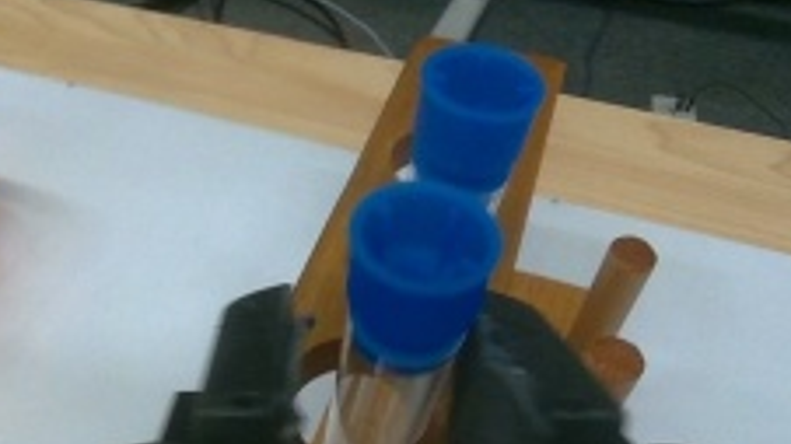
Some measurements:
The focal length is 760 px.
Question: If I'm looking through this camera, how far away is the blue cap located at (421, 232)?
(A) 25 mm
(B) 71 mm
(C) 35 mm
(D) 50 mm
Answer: B

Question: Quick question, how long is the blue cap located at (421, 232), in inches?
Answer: 0.7 in

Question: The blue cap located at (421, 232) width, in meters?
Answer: 0.012 m

